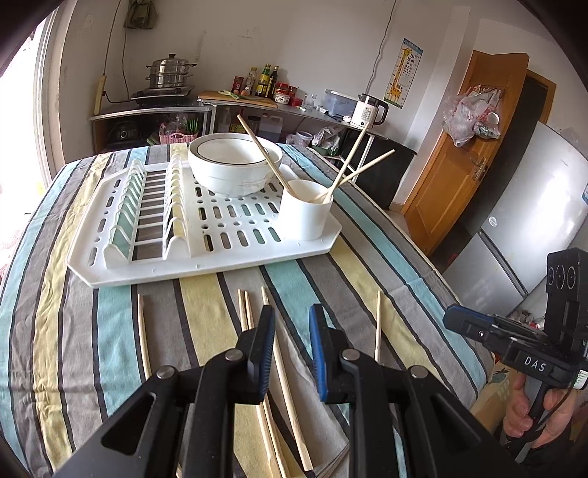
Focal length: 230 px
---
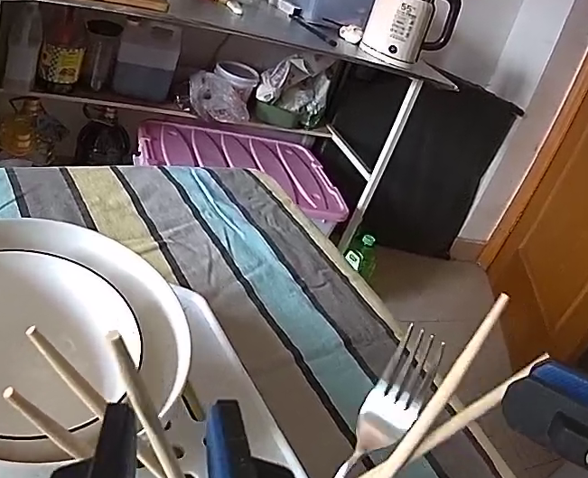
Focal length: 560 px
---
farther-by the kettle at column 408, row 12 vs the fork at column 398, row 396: 0.998 m
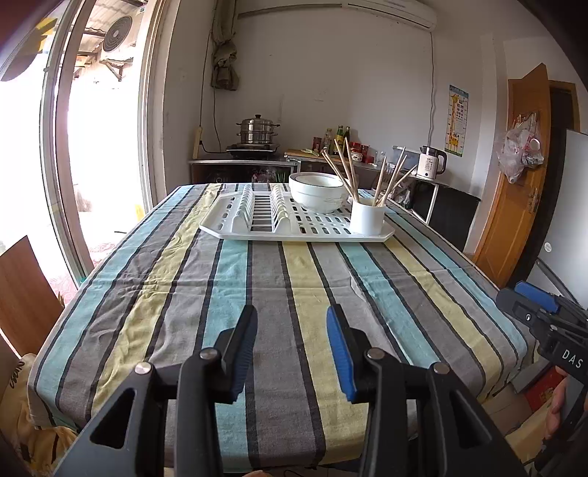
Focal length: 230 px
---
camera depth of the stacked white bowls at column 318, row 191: 0.463 m
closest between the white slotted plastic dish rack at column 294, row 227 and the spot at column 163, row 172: the white slotted plastic dish rack at column 294, row 227
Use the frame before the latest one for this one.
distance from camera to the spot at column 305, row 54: 1.400 m
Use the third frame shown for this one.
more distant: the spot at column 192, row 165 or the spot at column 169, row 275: the spot at column 192, row 165
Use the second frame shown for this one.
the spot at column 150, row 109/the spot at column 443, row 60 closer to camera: the spot at column 150, row 109
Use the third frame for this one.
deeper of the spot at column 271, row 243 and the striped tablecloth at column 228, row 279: the spot at column 271, row 243
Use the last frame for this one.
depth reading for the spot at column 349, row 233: 0.435 m
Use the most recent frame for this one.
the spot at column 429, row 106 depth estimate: 1.371 m
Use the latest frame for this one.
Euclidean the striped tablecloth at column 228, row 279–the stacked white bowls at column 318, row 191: 0.276 m
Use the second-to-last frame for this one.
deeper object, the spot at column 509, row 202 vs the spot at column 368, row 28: the spot at column 509, row 202
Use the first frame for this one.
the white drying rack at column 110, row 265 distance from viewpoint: 0.192 m
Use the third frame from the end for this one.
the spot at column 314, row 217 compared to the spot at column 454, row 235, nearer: the spot at column 314, row 217
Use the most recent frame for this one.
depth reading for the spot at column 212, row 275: 0.298 m
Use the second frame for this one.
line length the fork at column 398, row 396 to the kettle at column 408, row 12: 1.185 m
